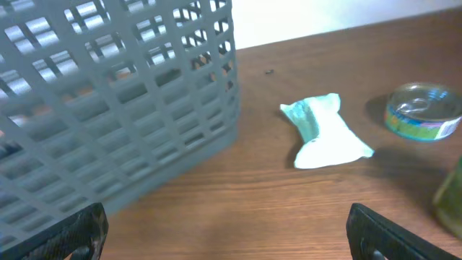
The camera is 24.1 centimetres above the table.
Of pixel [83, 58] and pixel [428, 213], pixel [83, 58] is higher.
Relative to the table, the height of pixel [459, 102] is 3.4 centimetres.
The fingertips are 15.4 centimetres off the table.
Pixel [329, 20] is 2.5 centimetres above the table.
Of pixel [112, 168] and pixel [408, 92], pixel [408, 92] is lower.
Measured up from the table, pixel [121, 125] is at 11.9 centimetres.
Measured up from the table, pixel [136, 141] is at 9.2 centimetres.
